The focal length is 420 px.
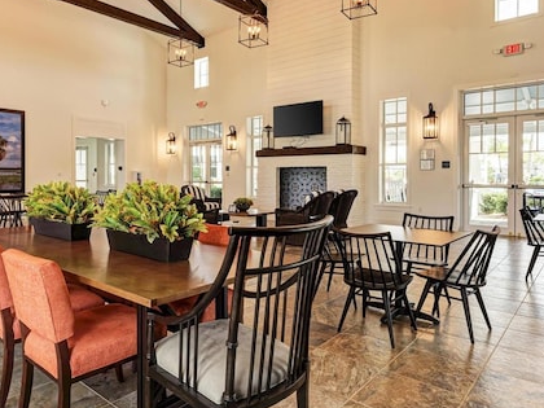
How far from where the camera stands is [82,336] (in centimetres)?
175

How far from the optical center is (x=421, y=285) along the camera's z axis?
4637mm

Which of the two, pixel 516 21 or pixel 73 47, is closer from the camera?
pixel 516 21

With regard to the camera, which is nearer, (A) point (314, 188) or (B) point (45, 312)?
(B) point (45, 312)

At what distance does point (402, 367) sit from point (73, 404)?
1.90 m

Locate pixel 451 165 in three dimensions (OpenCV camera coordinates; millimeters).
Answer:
(3263, -743, 8169)

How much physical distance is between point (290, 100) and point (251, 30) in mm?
2641

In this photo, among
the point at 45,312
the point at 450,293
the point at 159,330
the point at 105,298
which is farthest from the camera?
the point at 450,293

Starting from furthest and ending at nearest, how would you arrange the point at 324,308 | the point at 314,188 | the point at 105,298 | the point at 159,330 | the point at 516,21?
the point at 314,188, the point at 516,21, the point at 324,308, the point at 105,298, the point at 159,330

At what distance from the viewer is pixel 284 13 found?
9.44 m

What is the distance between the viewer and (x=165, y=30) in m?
9.83

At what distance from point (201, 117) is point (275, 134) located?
2.89 meters

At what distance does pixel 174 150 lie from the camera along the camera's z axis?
12187mm

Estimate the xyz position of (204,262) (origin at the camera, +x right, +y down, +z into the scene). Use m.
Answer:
(-0.34, 0.28, 2.06)

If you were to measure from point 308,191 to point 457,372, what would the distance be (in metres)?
6.89

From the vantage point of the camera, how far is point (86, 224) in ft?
8.35

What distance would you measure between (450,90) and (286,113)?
128 inches

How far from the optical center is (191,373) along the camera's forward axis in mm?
1534

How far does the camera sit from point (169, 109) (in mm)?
12328

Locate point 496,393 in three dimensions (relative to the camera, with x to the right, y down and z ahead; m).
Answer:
(1.18, 1.00, 2.48)

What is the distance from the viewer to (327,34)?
29.1ft

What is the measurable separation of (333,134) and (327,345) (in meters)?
6.59

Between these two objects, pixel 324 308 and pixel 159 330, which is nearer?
pixel 159 330
